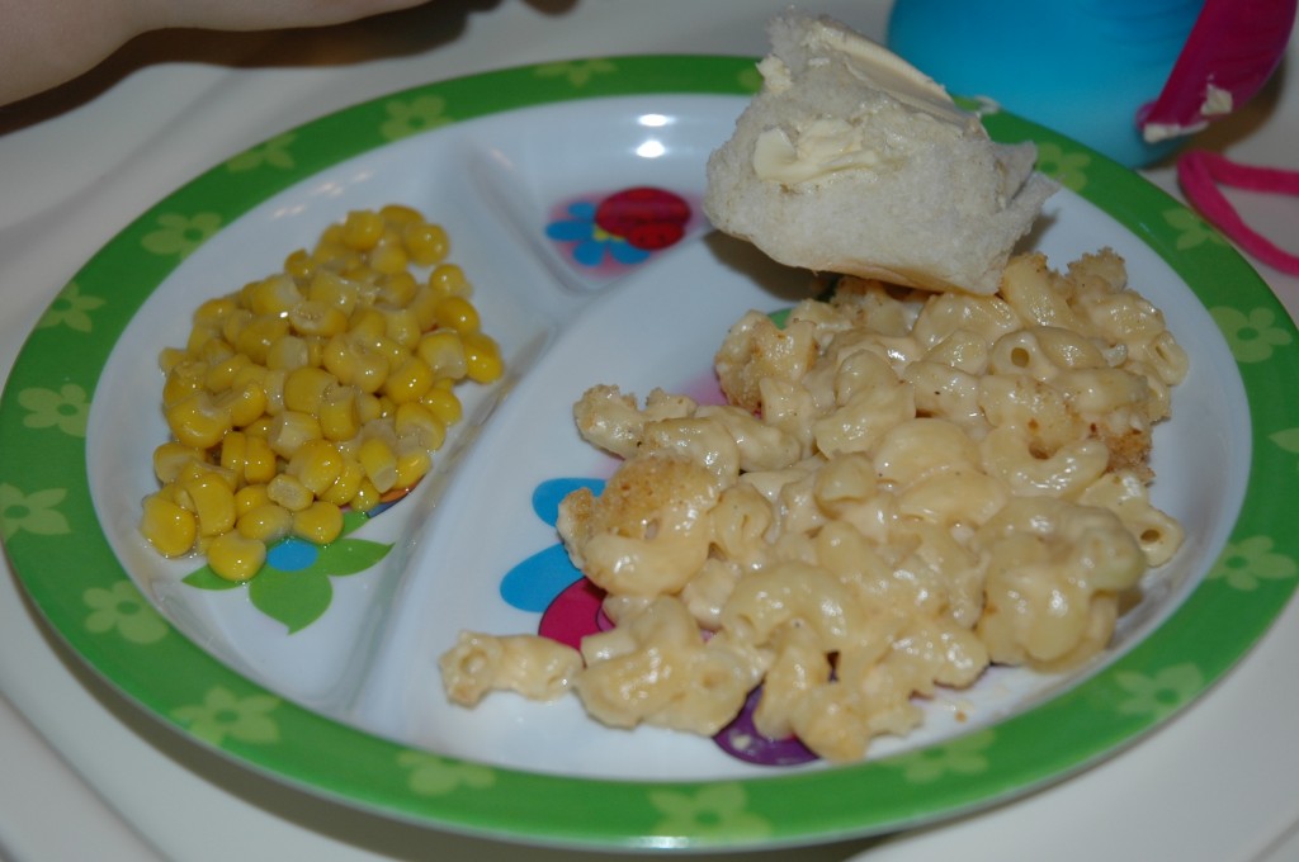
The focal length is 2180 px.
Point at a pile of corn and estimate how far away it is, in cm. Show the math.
Position in the image: (315, 392)
Endpoints: (161, 550), (447, 238)
Size in the image = √((447 − 161)² + (550 − 238)²) = 423 px
Actual size ≈ 7.1 cm
Depth = focal length × actual size / size in the image = 2180 × 7.1 / 423 = 36.6 cm
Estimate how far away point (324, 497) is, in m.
0.35
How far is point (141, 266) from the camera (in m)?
0.38
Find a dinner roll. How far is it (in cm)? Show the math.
Position in the image: (869, 169)
Endpoints: (742, 114), (1023, 233)
Size in the image = √((1023 − 742)² + (233 − 114)²) = 305 px
Actual size ≈ 5.0 cm
Depth = focal length × actual size / size in the image = 2180 × 5.0 / 305 = 35.7 cm
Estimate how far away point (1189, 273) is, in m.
0.37
